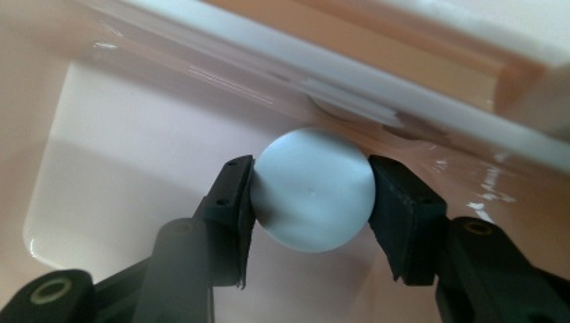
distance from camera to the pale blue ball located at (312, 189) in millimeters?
Approx. 87 millimeters
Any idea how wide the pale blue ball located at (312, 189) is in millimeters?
Approx. 38 millimeters
